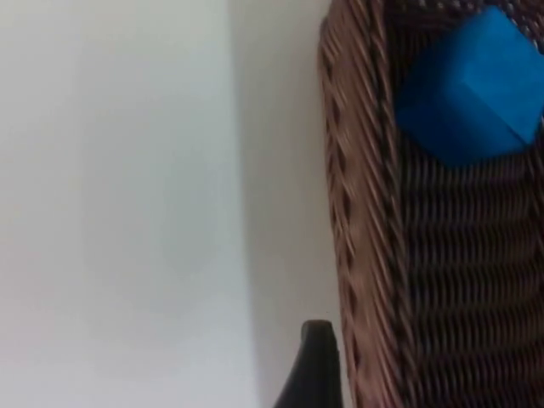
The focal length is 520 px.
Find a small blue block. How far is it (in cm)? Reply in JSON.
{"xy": [471, 99], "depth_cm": 23.1}
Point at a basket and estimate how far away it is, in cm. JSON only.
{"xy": [439, 248], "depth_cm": 28.0}
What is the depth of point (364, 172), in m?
0.204
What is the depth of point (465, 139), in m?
0.254
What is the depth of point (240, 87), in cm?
25.9
